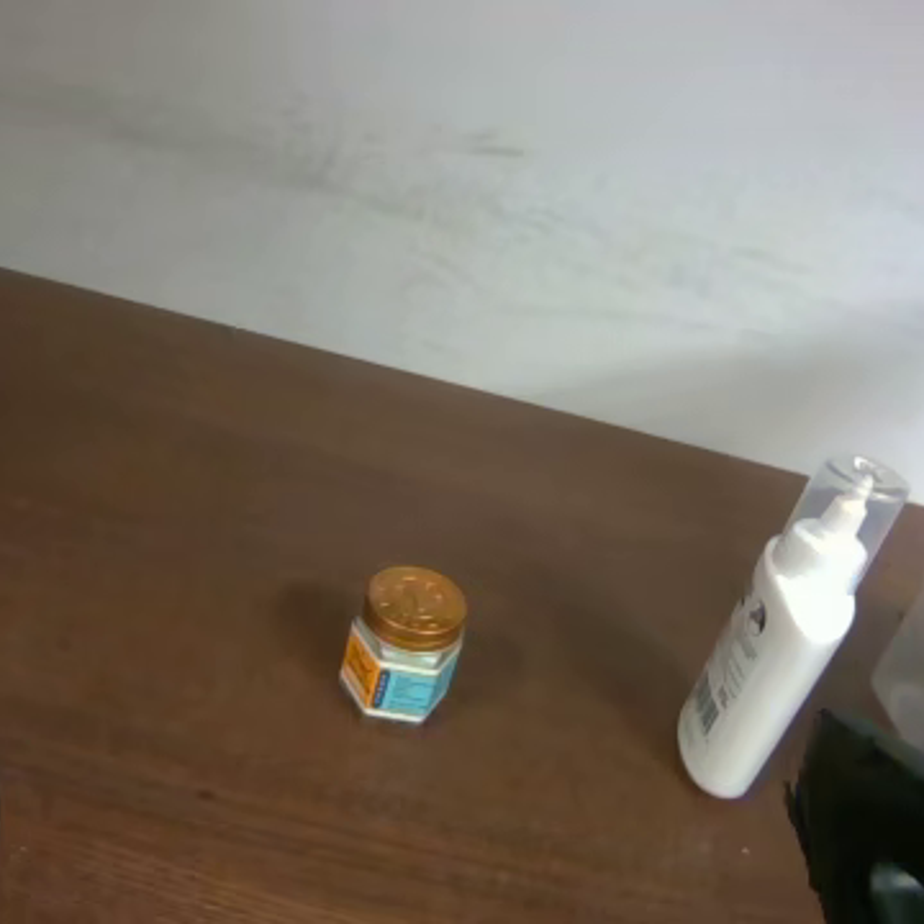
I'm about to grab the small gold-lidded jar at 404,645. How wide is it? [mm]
Around 40 millimetres

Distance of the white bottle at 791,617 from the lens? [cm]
Around 29.0 centimetres

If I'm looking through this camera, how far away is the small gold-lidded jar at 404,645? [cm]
Around 31.1 centimetres

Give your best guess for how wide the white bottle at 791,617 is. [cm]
Around 3.5 centimetres

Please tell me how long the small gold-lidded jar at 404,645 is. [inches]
Around 2.3 inches

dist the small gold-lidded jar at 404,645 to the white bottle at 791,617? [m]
Around 0.138 metres

